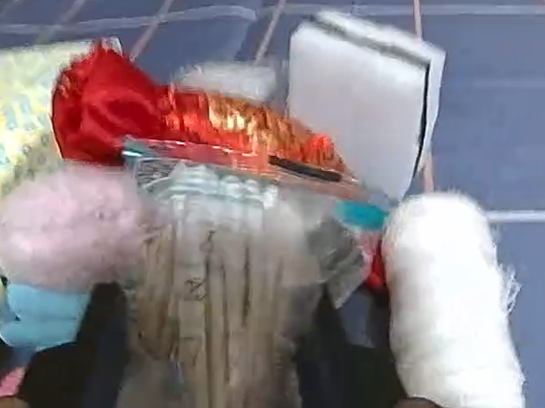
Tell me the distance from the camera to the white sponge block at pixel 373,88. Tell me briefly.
Estimated at 19.7 centimetres.
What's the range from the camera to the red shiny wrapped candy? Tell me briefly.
Roughly 15.6 centimetres from the viewpoint.
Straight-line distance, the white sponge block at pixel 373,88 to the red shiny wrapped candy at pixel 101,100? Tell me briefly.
9.5 centimetres
